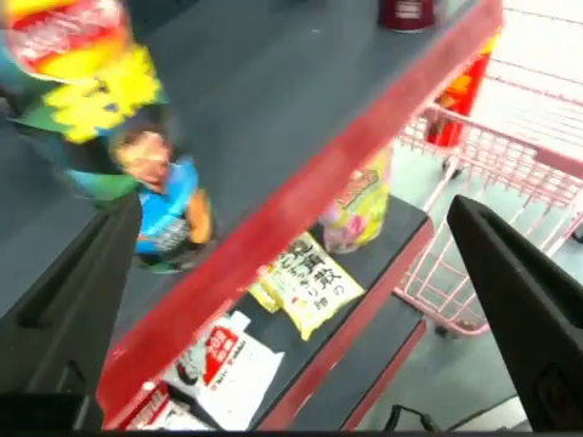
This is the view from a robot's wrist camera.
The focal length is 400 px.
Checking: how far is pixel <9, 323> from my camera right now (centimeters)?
7.5
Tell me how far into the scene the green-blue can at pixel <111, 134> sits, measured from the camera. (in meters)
0.181
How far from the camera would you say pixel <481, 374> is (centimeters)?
110.6
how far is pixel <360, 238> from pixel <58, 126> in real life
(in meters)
0.601
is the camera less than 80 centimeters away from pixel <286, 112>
yes
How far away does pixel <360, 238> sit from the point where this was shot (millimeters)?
723
